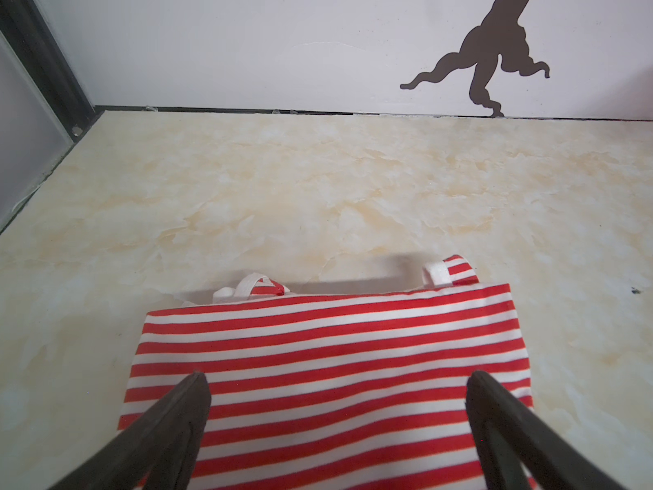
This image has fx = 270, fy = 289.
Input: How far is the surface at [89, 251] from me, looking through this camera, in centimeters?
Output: 22.5
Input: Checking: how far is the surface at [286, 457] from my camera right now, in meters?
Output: 0.133
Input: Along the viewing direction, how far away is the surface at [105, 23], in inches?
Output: 13.1
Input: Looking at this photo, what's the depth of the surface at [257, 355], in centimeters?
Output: 15.5
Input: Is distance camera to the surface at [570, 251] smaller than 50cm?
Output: Yes.
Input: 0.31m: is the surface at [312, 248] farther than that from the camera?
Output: No.
